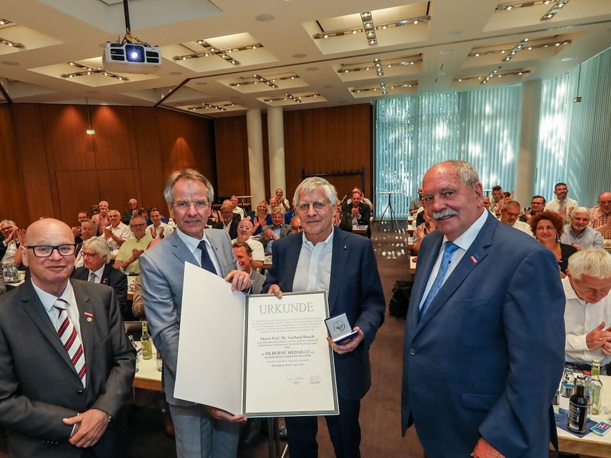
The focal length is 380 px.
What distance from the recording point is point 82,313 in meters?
1.86

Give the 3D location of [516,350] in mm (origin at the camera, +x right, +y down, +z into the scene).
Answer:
(765, 443, 1483)

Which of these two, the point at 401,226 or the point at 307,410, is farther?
the point at 401,226

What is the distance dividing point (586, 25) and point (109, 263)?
28.8ft

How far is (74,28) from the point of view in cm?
535

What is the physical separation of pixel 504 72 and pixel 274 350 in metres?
11.8

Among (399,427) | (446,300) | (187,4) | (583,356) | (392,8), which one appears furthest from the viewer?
(392,8)

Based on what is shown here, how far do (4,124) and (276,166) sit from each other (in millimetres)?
8533

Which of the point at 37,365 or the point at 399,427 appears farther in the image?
the point at 399,427

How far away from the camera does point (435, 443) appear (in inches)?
68.0

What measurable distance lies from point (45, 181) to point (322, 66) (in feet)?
27.7

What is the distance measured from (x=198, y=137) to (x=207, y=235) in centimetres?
1418

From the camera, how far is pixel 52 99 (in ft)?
33.2

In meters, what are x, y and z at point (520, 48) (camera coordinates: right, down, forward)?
(4.60, -3.90, 8.77)

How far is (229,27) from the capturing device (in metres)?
5.90

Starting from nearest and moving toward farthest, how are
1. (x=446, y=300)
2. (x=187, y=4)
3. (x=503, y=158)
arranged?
(x=446, y=300), (x=187, y=4), (x=503, y=158)

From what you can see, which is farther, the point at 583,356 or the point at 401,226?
the point at 401,226

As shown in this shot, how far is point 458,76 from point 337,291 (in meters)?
11.2

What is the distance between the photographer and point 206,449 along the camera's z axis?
6.18 ft

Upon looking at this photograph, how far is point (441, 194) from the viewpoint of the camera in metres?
1.67

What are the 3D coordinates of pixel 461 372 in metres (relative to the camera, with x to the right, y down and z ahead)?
(0.62, 0.58, 1.61)

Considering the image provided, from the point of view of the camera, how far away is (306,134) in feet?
50.6

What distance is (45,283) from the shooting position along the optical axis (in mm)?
1765
